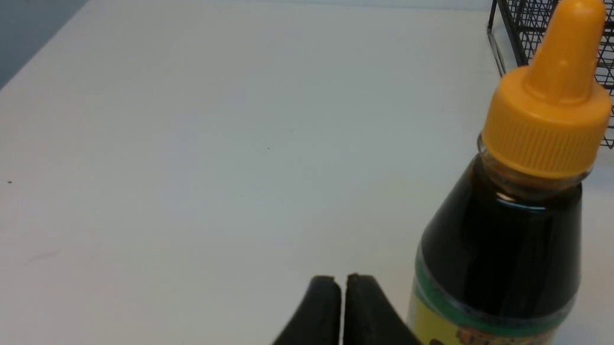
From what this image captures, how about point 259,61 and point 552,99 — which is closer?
point 552,99

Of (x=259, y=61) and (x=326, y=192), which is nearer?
(x=326, y=192)

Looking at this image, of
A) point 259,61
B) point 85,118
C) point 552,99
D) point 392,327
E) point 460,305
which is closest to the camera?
point 392,327

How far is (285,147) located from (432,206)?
0.112m

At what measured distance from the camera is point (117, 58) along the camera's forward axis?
18.61 inches

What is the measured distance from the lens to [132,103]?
42.0cm

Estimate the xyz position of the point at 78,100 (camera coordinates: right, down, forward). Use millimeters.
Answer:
(-175, -56, 423)

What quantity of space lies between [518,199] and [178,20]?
0.453 meters

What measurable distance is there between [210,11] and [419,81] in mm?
231

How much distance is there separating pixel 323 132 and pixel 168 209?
0.411 feet

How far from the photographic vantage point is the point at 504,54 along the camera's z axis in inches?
18.62

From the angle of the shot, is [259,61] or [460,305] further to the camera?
[259,61]

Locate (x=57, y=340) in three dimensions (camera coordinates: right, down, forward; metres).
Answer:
(-0.121, 0.082, 0.266)

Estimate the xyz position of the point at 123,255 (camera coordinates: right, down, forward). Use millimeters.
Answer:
(-102, 47, 305)

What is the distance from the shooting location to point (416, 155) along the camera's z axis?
369mm

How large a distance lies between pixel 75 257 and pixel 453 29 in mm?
386

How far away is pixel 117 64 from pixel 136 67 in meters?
0.017

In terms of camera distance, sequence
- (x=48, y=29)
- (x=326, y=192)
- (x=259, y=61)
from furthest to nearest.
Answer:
(x=48, y=29), (x=259, y=61), (x=326, y=192)

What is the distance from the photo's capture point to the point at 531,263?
14.5 centimetres

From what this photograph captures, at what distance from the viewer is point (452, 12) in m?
0.538

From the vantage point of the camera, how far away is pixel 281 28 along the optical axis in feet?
1.690

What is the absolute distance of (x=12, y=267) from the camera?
30.0cm

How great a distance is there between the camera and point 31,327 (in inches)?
10.68
